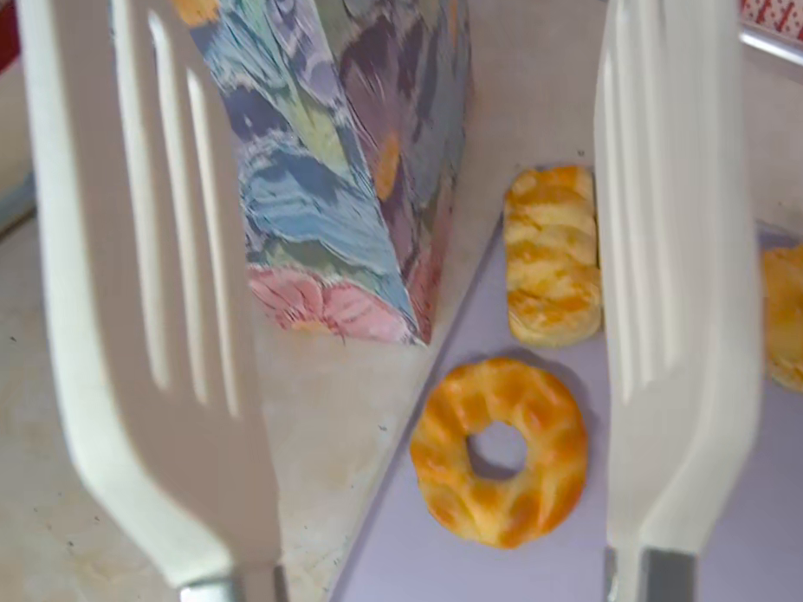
**Question:** i need the depth for the round bun located at 511,511
**Answer:** Approximately 321 millimetres.

**Question:** I'm curious how wide the round bun located at 511,511 is.
**Answer:** Around 99 millimetres, I'd say.

